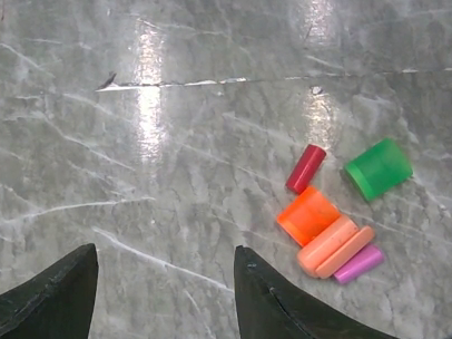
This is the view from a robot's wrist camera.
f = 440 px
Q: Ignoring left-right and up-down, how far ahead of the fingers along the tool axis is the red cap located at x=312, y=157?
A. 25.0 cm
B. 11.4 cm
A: B
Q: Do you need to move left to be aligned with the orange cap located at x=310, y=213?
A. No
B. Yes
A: A
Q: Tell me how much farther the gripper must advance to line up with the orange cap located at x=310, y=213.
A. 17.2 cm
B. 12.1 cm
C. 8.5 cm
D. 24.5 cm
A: C
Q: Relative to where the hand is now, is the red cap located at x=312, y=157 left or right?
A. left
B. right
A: B
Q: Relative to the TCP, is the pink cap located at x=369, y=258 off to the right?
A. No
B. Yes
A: B
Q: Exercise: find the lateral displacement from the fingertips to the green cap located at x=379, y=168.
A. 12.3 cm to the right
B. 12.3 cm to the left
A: A
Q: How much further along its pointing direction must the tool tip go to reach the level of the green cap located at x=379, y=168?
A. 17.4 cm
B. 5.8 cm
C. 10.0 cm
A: C
